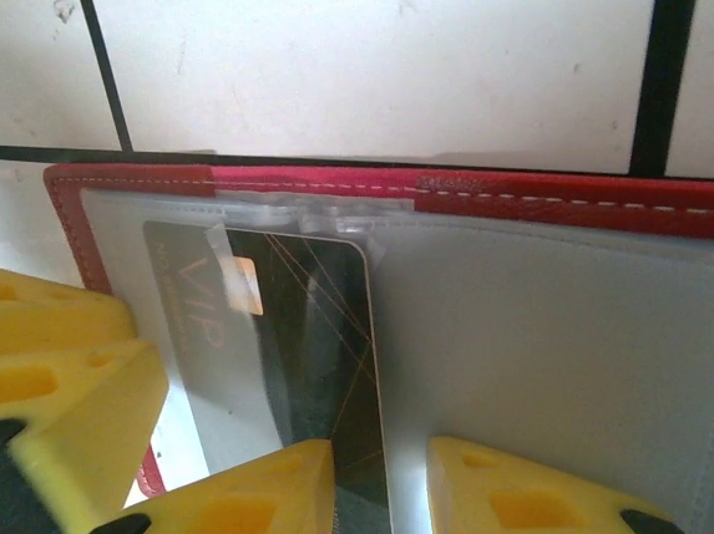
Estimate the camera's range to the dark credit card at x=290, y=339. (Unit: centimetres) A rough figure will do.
9 cm
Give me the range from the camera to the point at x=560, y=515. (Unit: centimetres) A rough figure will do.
7 cm
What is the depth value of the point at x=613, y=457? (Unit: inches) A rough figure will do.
3 in
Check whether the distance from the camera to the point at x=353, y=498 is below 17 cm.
Yep
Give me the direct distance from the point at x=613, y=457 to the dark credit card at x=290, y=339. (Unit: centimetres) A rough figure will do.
6 cm
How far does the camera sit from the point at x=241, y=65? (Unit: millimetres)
84 mm
